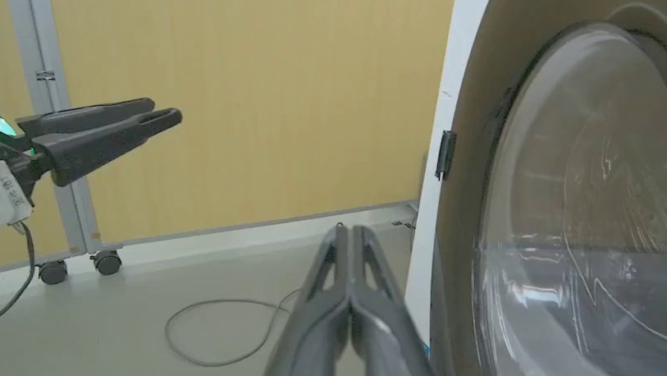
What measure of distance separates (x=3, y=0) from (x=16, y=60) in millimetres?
113

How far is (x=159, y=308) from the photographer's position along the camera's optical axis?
0.91 m

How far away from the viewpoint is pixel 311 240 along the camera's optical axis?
1.23 m

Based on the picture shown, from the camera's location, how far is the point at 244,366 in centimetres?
76.1

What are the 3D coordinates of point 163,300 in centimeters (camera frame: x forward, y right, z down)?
(93.3, -39.8, 26.3)

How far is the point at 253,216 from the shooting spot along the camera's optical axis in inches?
45.13

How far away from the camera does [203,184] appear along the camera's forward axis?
1043mm

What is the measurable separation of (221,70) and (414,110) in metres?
0.58

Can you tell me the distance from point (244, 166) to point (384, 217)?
1.725 feet

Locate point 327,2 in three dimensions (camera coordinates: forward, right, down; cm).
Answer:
(98.8, -1.4, -43.8)

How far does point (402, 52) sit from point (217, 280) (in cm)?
78.4

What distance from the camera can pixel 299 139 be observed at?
1108 mm

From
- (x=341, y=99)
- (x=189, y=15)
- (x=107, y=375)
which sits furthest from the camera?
(x=341, y=99)

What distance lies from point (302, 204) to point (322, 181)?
0.09m

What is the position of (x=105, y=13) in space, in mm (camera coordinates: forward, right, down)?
(849, -467, -356)

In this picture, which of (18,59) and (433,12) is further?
(433,12)

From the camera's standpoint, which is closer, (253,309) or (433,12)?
(253,309)

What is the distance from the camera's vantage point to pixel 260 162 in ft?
3.57

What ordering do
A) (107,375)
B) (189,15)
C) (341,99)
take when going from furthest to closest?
(341,99)
(189,15)
(107,375)

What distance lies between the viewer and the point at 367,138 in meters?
1.21

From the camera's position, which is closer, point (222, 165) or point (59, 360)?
point (59, 360)

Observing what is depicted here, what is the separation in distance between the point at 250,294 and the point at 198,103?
467mm

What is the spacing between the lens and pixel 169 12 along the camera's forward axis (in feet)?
2.85
